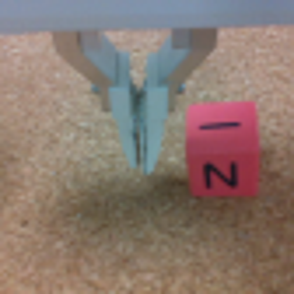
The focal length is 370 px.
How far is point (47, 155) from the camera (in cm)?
23.7
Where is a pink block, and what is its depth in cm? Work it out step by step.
Pixel: (222, 148)
Edge pixels: (222, 103), (222, 194)
Apparent span = 194 - 103 = 91 px
True span ≈ 4.7 cm
Depth = focal length · true span / apparent span = 370 · 4.7 / 91 = 19.1 cm
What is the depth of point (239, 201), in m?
0.19
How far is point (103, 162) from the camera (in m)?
0.23
